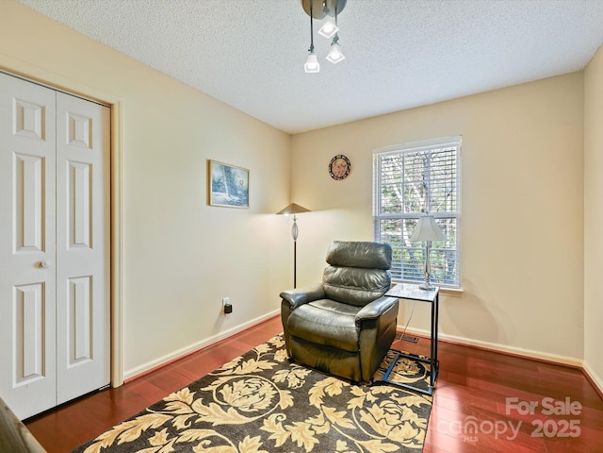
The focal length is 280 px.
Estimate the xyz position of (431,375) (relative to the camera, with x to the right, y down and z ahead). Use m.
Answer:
(0.98, 1.12, 2.12)

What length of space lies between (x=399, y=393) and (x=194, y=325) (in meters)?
1.88

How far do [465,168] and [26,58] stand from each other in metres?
3.53

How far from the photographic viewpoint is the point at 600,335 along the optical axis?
2.04 metres

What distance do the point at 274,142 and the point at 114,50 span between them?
1.96 m

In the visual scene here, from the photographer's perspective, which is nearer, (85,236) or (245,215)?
(85,236)

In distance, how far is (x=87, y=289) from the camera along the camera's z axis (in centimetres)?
200

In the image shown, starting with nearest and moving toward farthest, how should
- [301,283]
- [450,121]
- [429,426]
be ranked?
[429,426], [450,121], [301,283]

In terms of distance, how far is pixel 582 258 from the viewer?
235 centimetres

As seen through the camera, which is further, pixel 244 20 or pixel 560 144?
pixel 560 144

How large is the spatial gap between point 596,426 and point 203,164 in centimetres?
346

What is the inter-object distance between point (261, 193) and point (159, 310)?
1.72 meters

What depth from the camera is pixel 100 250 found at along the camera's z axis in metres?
2.06

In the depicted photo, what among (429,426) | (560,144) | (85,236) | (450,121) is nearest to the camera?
(429,426)

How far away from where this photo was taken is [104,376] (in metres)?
2.07

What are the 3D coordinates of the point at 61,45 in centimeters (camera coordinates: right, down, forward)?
(-158, -119, 185)

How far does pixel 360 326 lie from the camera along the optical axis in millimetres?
2098

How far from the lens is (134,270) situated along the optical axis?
2.24 meters

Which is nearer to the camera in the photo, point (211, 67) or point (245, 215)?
point (211, 67)

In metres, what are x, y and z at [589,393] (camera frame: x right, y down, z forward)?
(2.06, 1.19, 2.01)

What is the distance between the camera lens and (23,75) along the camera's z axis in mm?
1699

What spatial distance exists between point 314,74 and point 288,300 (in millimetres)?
1978

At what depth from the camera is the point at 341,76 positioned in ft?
8.05
